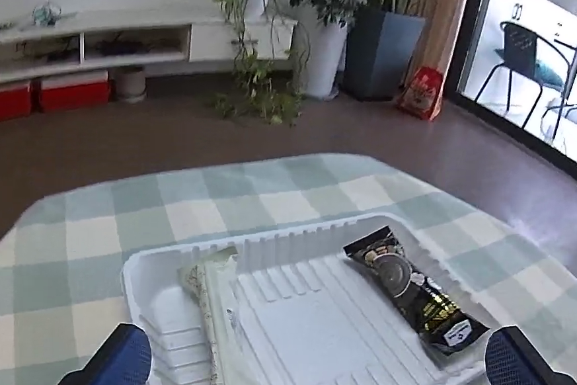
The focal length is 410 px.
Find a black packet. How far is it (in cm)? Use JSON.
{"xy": [445, 327], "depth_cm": 31.6}
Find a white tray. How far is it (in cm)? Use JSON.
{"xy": [338, 363], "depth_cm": 29.8}
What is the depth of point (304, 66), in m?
2.09
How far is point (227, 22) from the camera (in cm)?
169.3
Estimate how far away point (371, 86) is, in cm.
226.0
